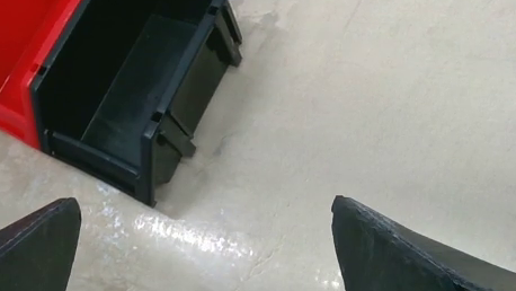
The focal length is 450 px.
Query: With pixel x increasing to the right, is the image centre's x minus the red bin seen at (18,12)'s x-coordinate positive or negative?
[A] negative [B] positive
Result: [B] positive
Query: Sweeping sideways from the photo's centre, which direction gets you to the black bin seen at (142,46) before you hit the edge, right or left?
[A] left [B] right
Result: [A] left
Query: Reading the photo right to left like a line of Arabic text, do you come to the black bin seen at (142,46) before or after the photo's centre?
[A] after [B] before
Result: [A] after
Query: For the slowest grab of the red bin seen at (18,12), should the gripper parked at the left or right edge of the picture be used?
[A] right [B] left
Result: [A] right
